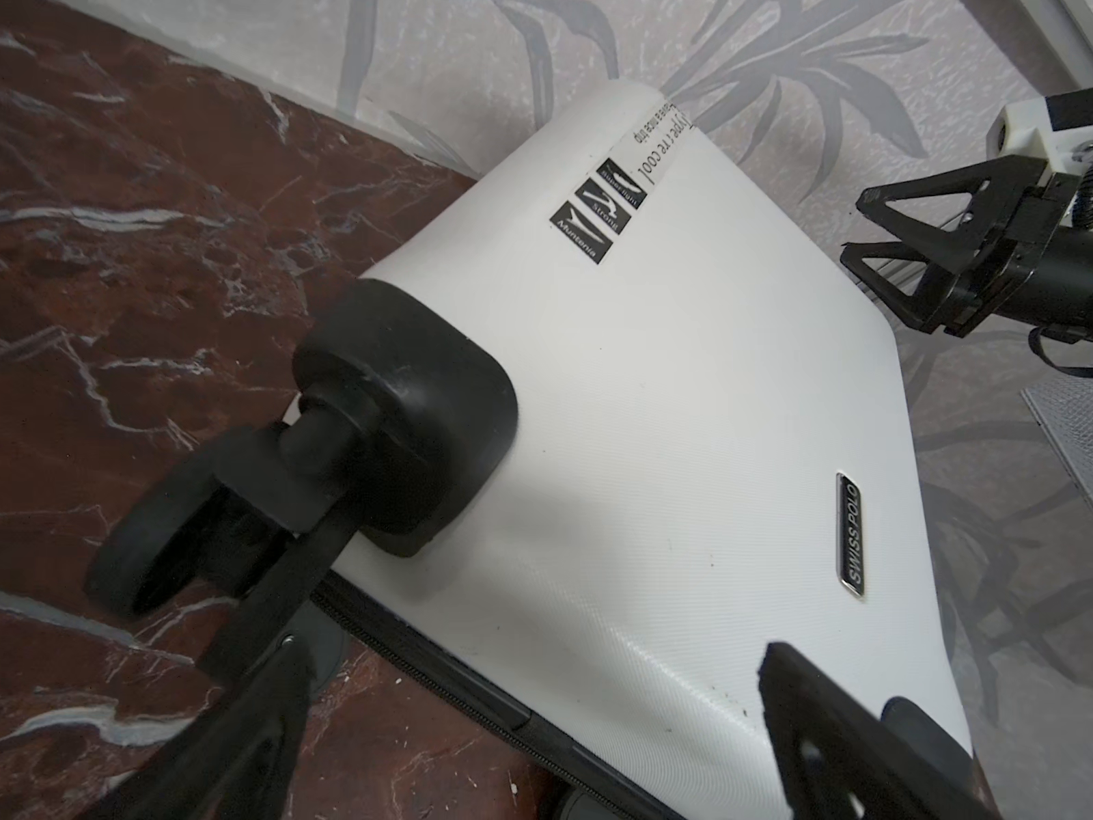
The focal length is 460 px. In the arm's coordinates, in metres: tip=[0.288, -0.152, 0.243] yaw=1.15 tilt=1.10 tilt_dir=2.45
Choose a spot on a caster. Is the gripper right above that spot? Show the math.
Caster: pixel (164, 540)
Spot straight below the gripper: (340, 705)
Error right in the picture ≈ -0.077 m
Error up in the picture ≈ 0.027 m
Picture right, in the arm's axes = (cos(yaw), sin(yaw)) = (cos(1.15), sin(1.15)) = (0.408, 0.913)
Picture up, in the arm's axes = (-sin(yaw), cos(yaw)) = (-0.913, 0.408)
Move = error right · picture right + error up · picture up = -0.077 · (0.408, 0.913) + 0.027 · (-0.913, 0.408) = (-0.056, -0.059) m
New position = tip + move = (0.288, -0.152) + (-0.056, -0.059) = (0.232, -0.211) m
Length of the move = √((-0.056)² + (-0.059)²) = 0.081 m
Lined up (within 0.02 m)? 0.081 ≥ 0.02, so no
